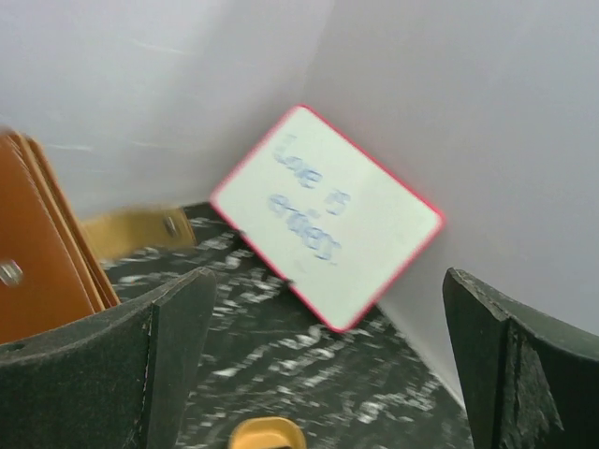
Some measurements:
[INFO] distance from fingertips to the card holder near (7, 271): 125 millimeters.
